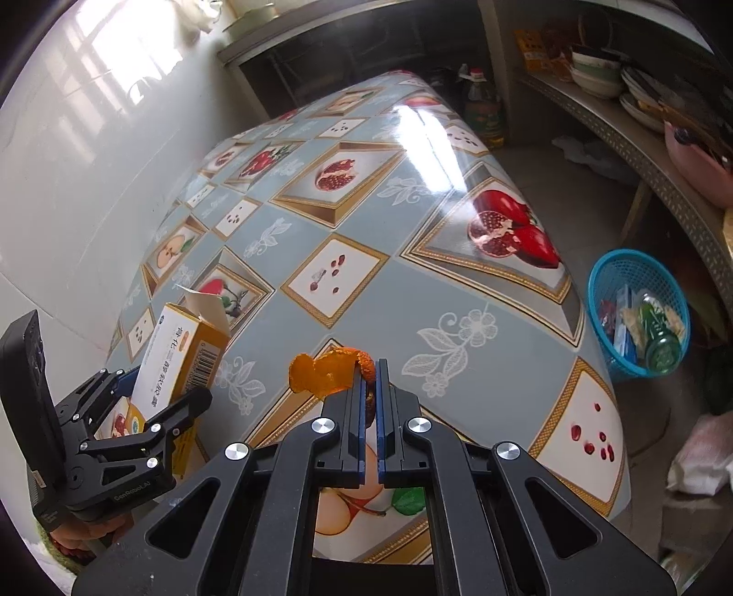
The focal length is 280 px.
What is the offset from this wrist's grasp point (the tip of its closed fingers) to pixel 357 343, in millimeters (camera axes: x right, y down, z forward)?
(-12, -5, 55)

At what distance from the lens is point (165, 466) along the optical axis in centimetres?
8.7

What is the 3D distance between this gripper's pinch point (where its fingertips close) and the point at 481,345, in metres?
0.070

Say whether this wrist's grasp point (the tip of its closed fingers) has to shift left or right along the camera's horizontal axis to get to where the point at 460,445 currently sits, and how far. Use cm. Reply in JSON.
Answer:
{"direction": "right", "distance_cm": 2.3}

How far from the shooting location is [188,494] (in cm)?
4.4

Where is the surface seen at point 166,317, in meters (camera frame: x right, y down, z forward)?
(-0.145, 0.015, 0.155)

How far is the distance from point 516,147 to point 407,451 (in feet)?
3.949

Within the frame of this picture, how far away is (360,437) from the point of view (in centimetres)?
7.7

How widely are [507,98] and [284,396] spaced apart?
1138 millimetres

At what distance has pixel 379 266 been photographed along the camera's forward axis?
0.212m

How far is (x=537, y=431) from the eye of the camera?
121 millimetres

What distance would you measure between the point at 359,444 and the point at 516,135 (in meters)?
1.230

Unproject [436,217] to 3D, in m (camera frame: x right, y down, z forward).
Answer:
(0.052, -0.065, 0.218)

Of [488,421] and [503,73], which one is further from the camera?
[503,73]

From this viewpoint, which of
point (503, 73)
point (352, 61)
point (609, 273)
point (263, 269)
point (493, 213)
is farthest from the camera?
point (352, 61)

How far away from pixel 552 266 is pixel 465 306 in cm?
7.4

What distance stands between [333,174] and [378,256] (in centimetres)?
15.1

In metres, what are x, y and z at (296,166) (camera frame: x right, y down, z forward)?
(-0.109, -0.184, 0.354)

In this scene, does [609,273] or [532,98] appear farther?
[532,98]

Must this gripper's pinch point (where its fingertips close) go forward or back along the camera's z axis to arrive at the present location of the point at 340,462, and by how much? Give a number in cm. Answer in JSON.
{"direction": "back", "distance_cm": 6.3}

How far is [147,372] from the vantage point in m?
0.142

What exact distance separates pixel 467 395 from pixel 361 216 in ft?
0.584

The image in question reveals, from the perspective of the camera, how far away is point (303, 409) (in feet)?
0.563

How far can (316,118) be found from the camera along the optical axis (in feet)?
1.490

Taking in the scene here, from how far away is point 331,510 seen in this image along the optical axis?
0.132 m

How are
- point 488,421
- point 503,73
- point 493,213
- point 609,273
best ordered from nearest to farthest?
point 488,421 → point 493,213 → point 609,273 → point 503,73

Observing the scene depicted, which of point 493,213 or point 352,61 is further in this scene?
point 352,61
